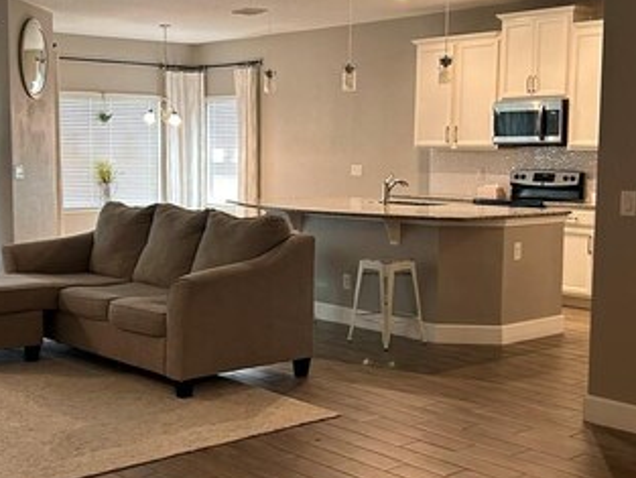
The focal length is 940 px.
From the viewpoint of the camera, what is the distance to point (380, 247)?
6.83 m

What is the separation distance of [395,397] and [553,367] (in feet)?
4.26

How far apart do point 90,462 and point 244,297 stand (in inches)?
57.5

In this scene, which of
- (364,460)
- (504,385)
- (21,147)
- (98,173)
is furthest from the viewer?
(98,173)

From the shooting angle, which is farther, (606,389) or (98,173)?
(98,173)

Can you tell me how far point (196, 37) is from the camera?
1127 centimetres

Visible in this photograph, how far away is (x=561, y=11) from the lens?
25.3 feet

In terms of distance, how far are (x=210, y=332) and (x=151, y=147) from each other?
712 centimetres

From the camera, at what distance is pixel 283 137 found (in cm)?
1096

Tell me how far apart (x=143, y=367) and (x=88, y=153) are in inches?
258

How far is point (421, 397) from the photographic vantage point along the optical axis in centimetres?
506

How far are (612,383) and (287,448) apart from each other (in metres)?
1.63

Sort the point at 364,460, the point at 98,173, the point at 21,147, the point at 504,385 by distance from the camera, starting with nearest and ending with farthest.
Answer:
1. the point at 364,460
2. the point at 504,385
3. the point at 21,147
4. the point at 98,173

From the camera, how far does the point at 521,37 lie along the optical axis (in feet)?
26.4

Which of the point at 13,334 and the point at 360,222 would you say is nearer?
the point at 13,334

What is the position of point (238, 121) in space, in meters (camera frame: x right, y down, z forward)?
(-0.97, -1.44, 11.44)

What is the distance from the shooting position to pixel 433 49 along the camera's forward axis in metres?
8.88

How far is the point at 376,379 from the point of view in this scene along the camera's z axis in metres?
5.46

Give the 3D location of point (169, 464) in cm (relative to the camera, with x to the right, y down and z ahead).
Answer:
(-62, 95, 391)

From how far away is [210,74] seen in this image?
11817 millimetres

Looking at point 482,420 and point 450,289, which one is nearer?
point 482,420

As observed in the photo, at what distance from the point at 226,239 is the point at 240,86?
6.08 meters

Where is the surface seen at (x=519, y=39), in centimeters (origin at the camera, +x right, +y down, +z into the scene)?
(171, -170, 808)
